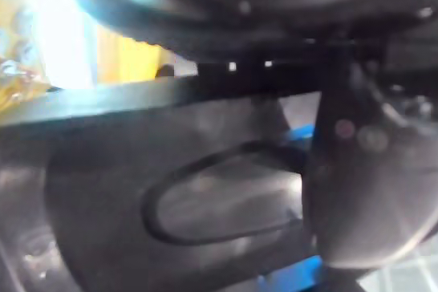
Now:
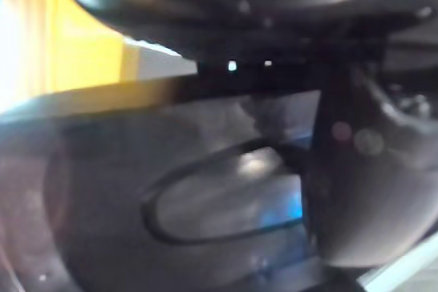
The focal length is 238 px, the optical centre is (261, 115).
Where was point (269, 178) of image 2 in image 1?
moved
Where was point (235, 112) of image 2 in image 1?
moved
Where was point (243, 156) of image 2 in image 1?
moved
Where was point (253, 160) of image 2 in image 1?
moved
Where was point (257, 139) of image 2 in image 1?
moved
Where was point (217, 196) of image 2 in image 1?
moved
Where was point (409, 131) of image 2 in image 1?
on the gripper
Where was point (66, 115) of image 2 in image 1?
moved
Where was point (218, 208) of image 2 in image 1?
moved
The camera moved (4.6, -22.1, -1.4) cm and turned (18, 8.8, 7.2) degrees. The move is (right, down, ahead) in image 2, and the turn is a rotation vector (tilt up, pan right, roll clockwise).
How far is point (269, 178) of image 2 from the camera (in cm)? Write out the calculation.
Match in image 1: it moved, so can't triangulate
Depth: about 8.5 cm
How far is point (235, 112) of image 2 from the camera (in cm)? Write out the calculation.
Match in image 1: it moved, so can't triangulate
Depth: about 7.4 cm
